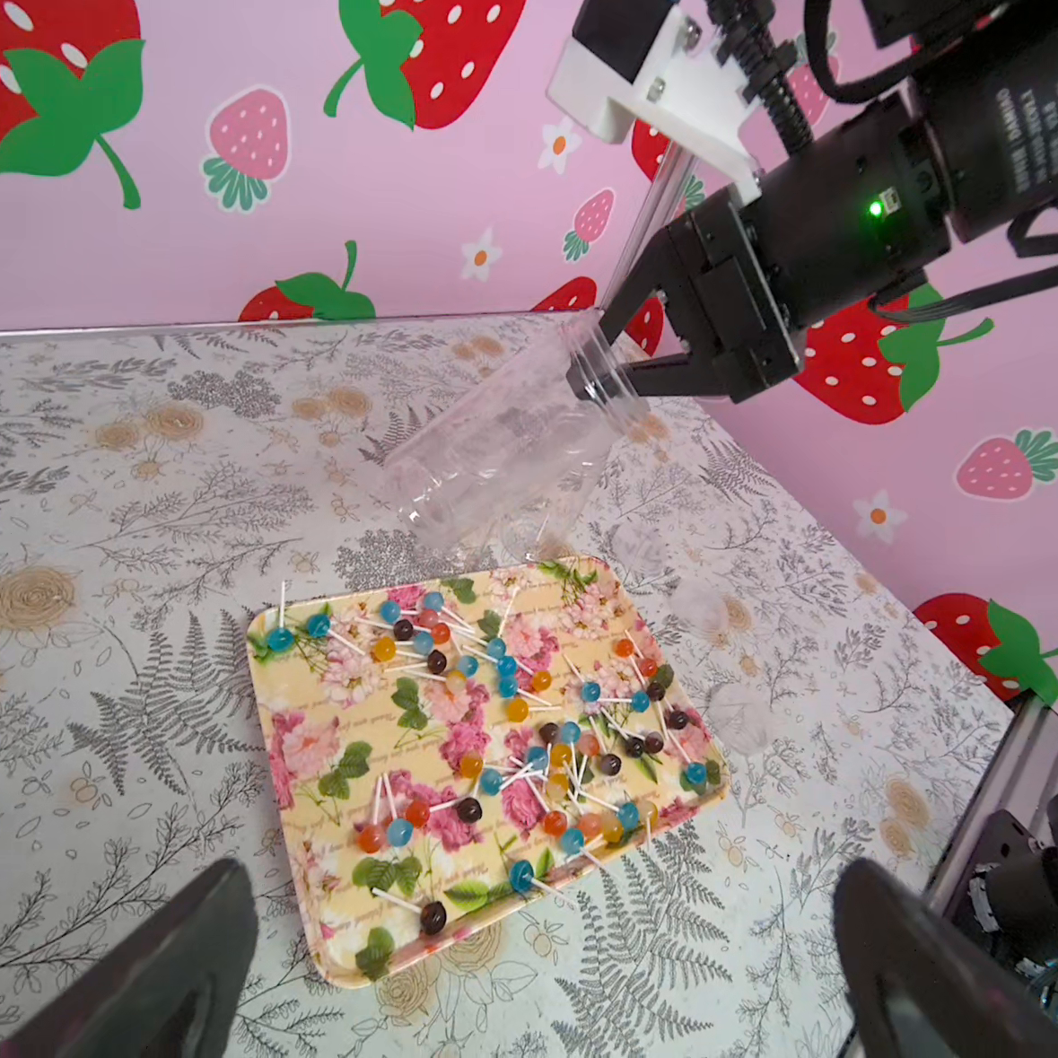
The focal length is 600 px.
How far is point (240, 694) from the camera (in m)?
0.361
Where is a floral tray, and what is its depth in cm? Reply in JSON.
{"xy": [327, 912], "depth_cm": 30.6}
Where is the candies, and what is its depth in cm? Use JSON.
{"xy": [551, 755], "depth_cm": 39.9}
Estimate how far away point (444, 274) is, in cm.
71.1
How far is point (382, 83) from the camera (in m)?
0.535
